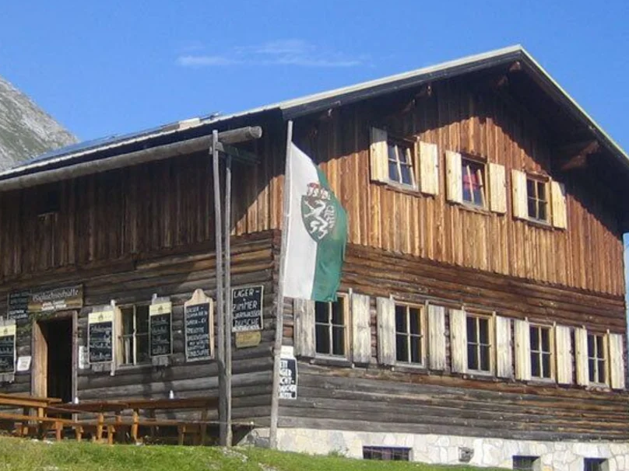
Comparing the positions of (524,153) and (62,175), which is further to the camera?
(524,153)

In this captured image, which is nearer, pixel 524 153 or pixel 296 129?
pixel 296 129

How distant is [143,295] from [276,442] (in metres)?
4.25

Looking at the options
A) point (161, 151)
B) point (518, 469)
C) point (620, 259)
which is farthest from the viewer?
point (620, 259)

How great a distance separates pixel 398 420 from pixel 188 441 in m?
4.22

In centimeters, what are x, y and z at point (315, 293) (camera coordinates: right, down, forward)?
(2, 99, 2453)

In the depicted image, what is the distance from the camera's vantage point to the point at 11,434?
25.1 m

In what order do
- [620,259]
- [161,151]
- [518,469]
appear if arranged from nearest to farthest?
1. [161,151]
2. [518,469]
3. [620,259]

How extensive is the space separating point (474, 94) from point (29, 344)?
10635 mm

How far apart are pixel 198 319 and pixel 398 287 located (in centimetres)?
417

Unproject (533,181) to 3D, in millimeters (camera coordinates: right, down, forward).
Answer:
(4817, -1194, 32158)

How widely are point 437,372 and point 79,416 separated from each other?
276 inches

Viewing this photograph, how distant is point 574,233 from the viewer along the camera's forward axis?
33.3 meters

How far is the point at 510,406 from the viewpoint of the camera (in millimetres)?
30203

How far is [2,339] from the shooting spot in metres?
29.1

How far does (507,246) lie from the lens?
30838 mm

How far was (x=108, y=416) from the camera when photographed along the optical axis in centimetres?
2684

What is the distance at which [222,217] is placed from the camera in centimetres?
2521

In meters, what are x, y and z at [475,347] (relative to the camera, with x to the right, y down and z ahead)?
(3.26, 2.29, 29.57)

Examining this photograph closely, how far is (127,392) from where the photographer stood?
26.7 m

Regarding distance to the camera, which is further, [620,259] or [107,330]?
[620,259]

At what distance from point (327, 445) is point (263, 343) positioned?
7.20 ft

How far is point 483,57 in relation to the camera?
2927 centimetres
